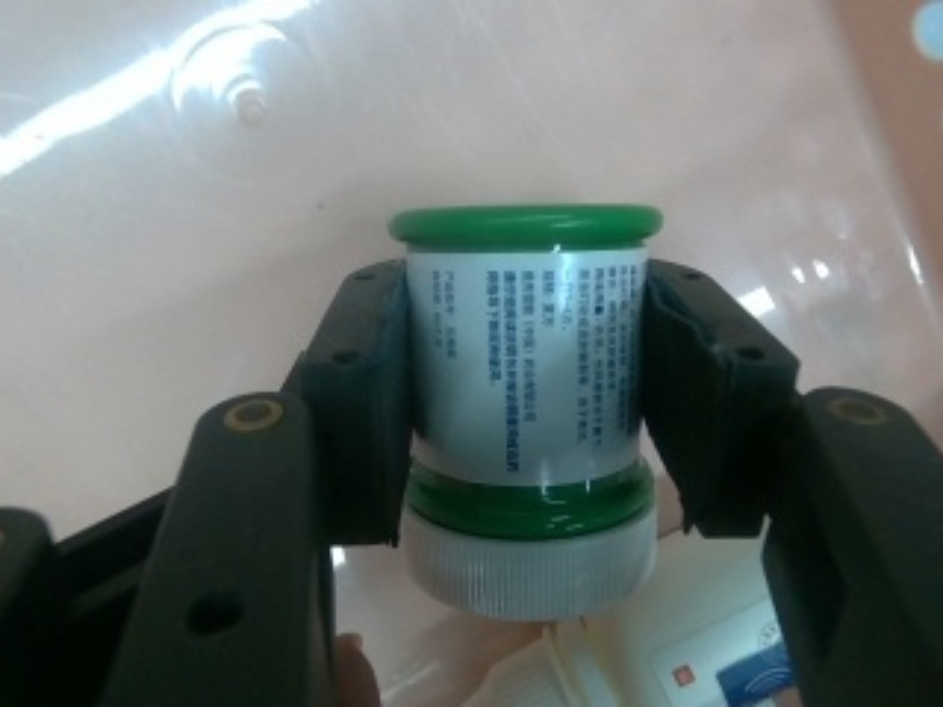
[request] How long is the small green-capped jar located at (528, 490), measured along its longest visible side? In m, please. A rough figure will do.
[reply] About 0.05 m.
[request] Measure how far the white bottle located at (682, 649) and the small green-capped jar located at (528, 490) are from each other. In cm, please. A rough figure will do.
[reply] About 4 cm.
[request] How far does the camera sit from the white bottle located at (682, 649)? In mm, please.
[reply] About 100 mm.
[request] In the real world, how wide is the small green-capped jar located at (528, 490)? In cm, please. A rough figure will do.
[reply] About 3 cm.
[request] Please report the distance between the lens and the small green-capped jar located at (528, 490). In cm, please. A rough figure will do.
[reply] About 9 cm.
